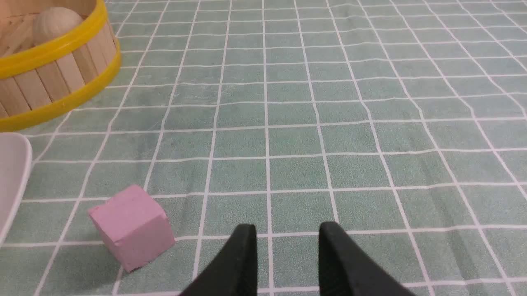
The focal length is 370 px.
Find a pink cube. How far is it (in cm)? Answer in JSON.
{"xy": [129, 218], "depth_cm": 19.7}
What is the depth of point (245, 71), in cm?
37.5
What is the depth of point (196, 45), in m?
0.421
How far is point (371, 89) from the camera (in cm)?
34.6
